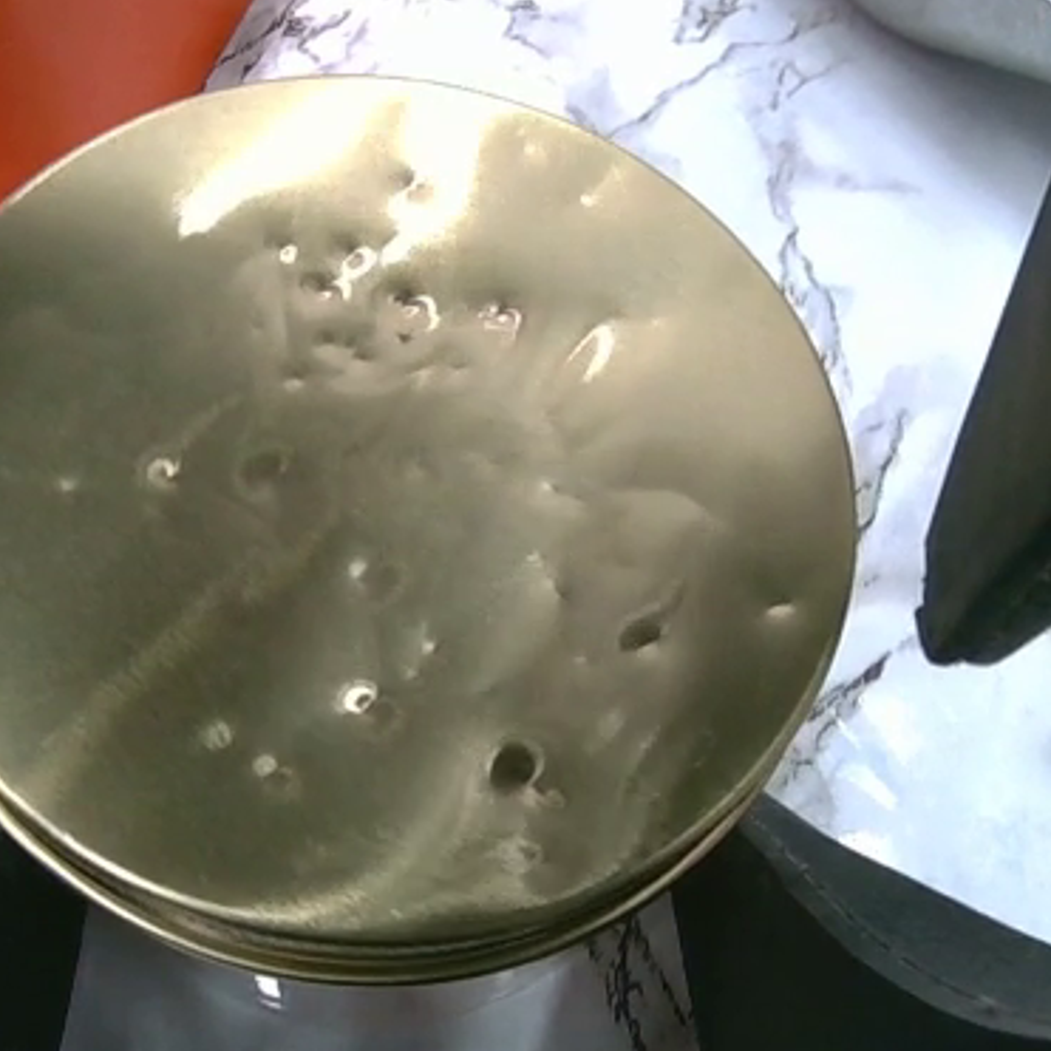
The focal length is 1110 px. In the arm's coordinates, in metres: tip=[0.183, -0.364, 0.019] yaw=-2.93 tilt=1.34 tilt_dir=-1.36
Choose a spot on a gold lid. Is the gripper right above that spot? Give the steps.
Gold lid: pixel (366, 508)
Where the gripper would land: (393, 776)
Gap right in the picture: about 0.002 m
Gap up in the picture: about 0.000 m
Picture right, in the arm's axes = (cos(yaw), sin(yaw)) = (cos(-2.93), sin(-2.93)) = (-0.978, -0.210)
Picture up, in the arm's axes = (-sin(yaw), cos(yaw)) = (0.210, -0.978)
Move = gap right * picture right + gap up * picture up = 0.002 * (-0.978, -0.210) + 0.000 * (0.210, -0.978) = (-0.002, 0.000) m
Goal = tip + move = (0.183, -0.364) + (-0.002, 0.000) = (0.181, -0.364) m
Length of the move = sqrt((-0.002)^2 + 0.000^2) = 0.002 m
Lined up (within 0.02 m)? 0.002 < 0.02, so yes
